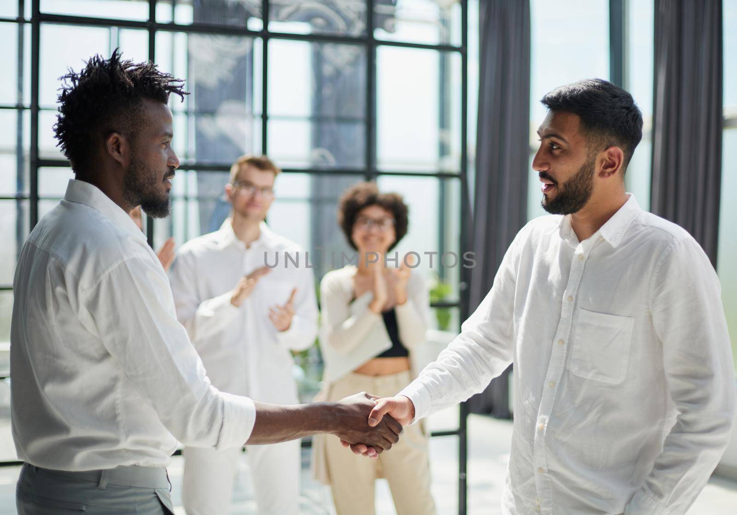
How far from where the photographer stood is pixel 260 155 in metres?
3.08

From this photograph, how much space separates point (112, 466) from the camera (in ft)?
4.56

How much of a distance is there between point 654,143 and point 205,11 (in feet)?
11.2

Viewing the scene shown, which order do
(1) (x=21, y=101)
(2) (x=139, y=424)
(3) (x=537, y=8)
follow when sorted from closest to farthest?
1. (2) (x=139, y=424)
2. (1) (x=21, y=101)
3. (3) (x=537, y=8)

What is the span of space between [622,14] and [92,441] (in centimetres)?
538

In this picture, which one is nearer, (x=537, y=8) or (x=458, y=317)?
(x=458, y=317)

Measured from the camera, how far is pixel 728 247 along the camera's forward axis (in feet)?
16.0

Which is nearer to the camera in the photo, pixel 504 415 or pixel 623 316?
pixel 623 316

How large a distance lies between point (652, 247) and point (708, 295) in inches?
6.0

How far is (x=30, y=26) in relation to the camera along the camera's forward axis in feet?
9.09

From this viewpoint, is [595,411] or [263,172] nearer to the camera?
[595,411]

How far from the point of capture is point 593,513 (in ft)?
4.96

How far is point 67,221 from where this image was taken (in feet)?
4.66

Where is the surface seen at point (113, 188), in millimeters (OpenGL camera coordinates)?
(-558, 151, -1528)

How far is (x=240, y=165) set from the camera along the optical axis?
9.62ft

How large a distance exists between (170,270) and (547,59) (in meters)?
4.21

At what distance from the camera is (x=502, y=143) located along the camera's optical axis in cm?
584

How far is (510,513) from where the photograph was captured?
1683 mm

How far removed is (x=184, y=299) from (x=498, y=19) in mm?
3873

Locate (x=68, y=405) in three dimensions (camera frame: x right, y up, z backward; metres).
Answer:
(-0.59, -0.29, -1.38)

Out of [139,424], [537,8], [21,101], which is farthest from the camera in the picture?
[537,8]

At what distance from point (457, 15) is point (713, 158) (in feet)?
8.13

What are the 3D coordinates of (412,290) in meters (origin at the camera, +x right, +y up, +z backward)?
(0.19, -0.14, -3.03)
